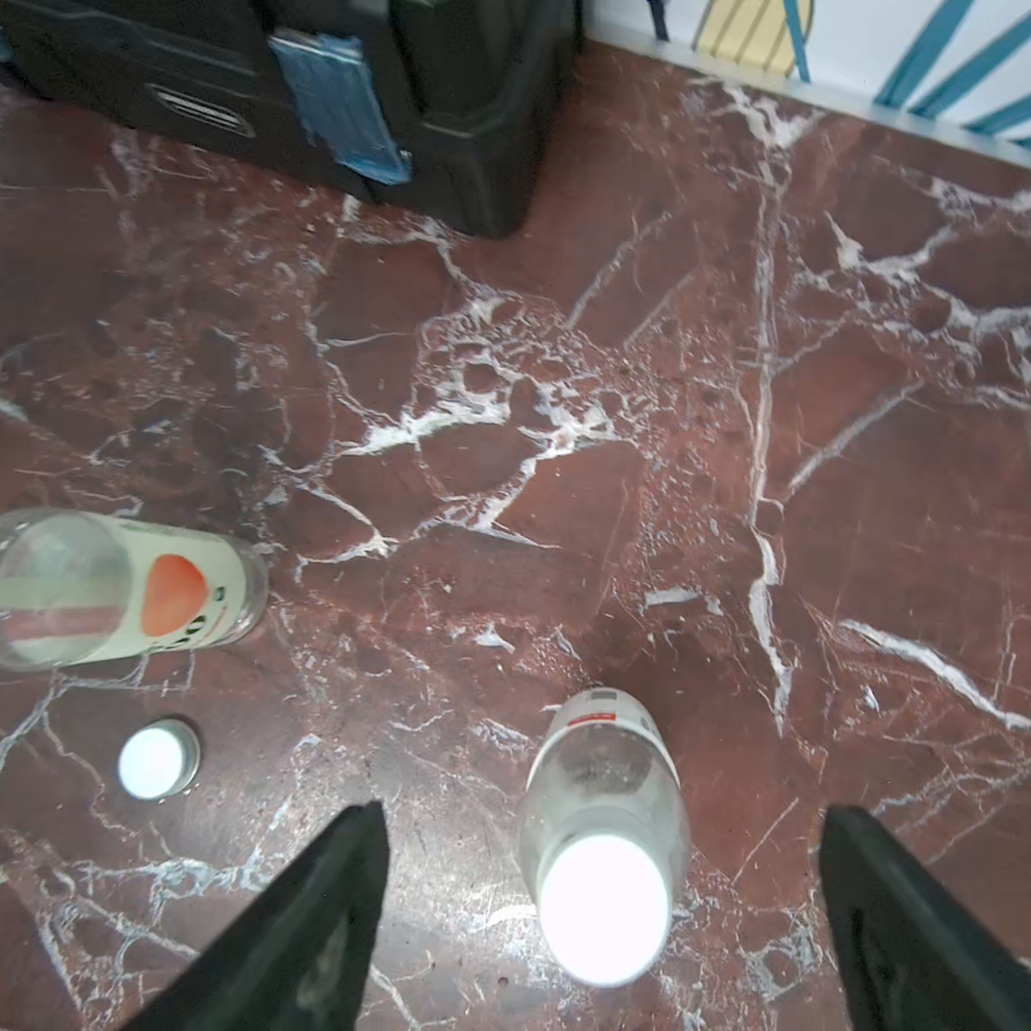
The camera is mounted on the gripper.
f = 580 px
Estimate how far from the lens the small round white plastic cap at (603,896) is. -> 6.6 in
Given the white bottle cap at (161,749) and the labelled bottle at (47,588), return the one farther from the camera. -> the white bottle cap
The white bottle cap at (161,749) and the small round white plastic cap at (603,896): distance? -> 12.4 in
